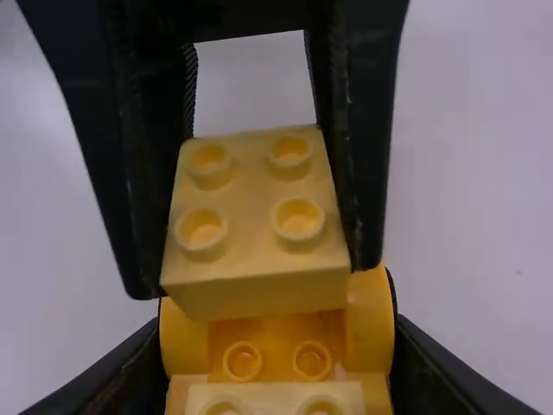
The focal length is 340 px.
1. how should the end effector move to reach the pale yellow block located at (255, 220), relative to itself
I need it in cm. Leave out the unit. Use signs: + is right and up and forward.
(-0.5, +4.3, -1.3)
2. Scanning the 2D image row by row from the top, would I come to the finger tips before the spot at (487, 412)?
yes
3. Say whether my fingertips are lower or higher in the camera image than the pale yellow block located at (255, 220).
lower
